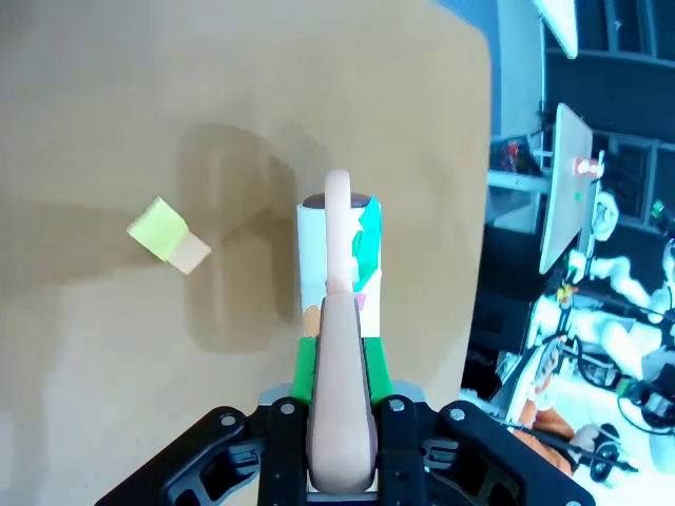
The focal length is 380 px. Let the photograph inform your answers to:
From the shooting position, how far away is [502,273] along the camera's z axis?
5.036 feet

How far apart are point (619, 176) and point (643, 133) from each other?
547 mm

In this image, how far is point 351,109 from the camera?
258 mm

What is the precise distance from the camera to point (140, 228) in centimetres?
16.9

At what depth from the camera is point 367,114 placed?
0.271 meters

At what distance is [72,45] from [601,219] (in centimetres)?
376.1

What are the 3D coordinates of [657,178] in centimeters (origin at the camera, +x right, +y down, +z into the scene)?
(319.7, -79.9, 279.0)

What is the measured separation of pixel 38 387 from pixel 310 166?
0.206 metres

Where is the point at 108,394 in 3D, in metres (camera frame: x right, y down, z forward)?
(-0.121, 0.072, 0.168)

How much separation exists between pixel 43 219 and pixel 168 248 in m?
0.067

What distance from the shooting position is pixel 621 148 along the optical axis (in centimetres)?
302.7

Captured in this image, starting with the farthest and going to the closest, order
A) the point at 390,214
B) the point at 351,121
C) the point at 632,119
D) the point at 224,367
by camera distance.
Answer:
1. the point at 632,119
2. the point at 390,214
3. the point at 351,121
4. the point at 224,367

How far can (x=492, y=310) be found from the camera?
1431mm

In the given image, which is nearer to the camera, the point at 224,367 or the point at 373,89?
the point at 224,367

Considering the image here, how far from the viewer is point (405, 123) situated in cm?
31.1

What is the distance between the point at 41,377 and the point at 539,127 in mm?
4224

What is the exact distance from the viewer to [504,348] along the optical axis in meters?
1.410

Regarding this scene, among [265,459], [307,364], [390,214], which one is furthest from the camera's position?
[390,214]

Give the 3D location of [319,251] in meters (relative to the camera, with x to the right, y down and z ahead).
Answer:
(-0.009, -0.004, 0.196)

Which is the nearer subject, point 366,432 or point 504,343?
point 366,432

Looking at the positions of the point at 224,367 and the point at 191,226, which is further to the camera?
the point at 224,367

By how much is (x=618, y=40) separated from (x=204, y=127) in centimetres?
448.4

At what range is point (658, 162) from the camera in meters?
2.746
